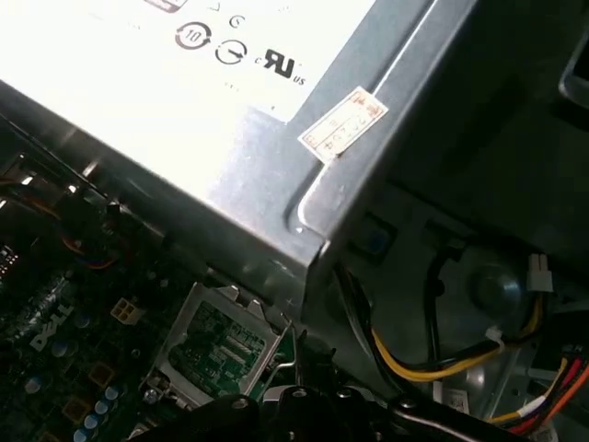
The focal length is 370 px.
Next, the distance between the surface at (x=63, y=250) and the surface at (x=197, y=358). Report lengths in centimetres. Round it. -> Approximately 10 cm.
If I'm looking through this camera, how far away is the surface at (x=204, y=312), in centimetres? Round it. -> Approximately 19 cm.
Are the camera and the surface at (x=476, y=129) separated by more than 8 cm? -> Yes.
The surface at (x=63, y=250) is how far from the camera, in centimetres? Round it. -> Approximately 20 cm.
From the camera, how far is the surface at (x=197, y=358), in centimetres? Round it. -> Approximately 18 cm.
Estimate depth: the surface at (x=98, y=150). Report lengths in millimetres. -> Approximately 73 mm.
